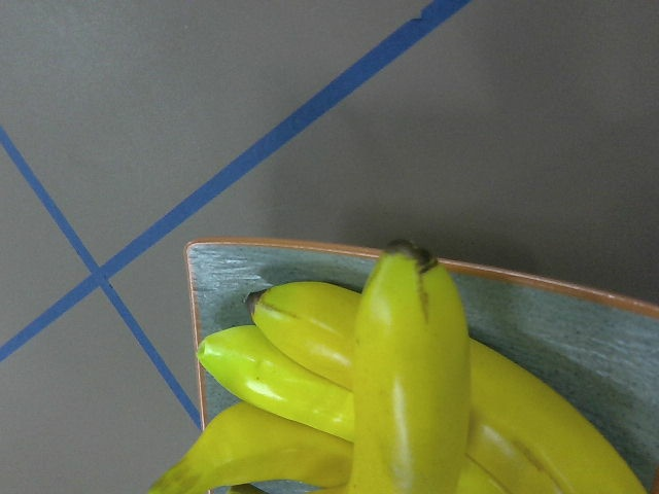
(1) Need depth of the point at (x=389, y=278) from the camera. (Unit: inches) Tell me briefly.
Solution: Approximately 6 inches.
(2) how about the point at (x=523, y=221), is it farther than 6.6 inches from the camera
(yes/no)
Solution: yes
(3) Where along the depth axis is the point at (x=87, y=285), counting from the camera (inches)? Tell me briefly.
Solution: The depth is 14 inches.
